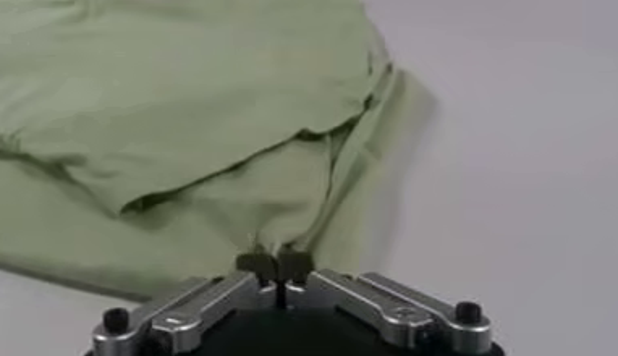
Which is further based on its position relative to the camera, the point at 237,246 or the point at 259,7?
the point at 259,7

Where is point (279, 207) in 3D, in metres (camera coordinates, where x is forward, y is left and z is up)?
(0.271, 0.016, -0.015)

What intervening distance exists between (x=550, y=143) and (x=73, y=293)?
273 mm

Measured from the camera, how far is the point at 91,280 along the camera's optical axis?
0.776 feet

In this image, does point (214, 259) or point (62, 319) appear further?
point (214, 259)

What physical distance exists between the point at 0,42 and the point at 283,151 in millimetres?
281

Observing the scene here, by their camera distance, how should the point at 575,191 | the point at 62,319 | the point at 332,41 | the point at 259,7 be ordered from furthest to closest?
1. the point at 259,7
2. the point at 332,41
3. the point at 575,191
4. the point at 62,319

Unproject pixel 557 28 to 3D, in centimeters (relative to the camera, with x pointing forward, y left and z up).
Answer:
(45.3, -20.3, 12.4)

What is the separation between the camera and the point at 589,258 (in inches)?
10.14

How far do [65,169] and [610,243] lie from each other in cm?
27.7

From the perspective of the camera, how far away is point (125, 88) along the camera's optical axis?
14.17 inches

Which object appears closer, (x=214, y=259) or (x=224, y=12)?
(x=214, y=259)

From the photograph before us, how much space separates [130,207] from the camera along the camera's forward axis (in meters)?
0.270

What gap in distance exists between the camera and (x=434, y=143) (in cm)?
32.5

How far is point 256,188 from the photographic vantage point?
280mm

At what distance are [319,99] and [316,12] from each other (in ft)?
0.481

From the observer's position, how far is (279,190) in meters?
0.279

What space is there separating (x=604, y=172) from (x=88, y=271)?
27.3 cm

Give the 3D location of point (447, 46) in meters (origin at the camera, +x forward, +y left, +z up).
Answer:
(0.427, -0.108, 0.104)

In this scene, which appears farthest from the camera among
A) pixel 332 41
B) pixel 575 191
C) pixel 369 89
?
pixel 332 41

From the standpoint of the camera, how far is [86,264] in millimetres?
239

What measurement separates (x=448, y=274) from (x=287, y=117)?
138mm

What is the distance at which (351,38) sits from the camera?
16.65 inches
